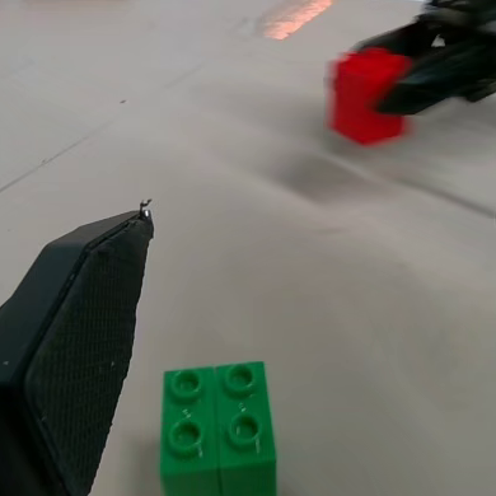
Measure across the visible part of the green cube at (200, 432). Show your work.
Physical size ≈ 3.1 cm
Opposite edges: (160, 432), (272, 432)
Size in pixels = 272 - 160 = 112 px
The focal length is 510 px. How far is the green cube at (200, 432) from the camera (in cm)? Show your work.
Distance from the camera = focal length · physical size / size in pixels = 510 · 3.1 / 112 = 14.1 cm
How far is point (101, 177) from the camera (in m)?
0.307
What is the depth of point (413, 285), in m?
0.234
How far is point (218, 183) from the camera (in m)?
0.301
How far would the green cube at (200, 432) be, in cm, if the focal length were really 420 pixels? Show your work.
Distance from the camera = focal length · physical size / size in pixels = 420 · 3.1 / 112 = 11.6 cm
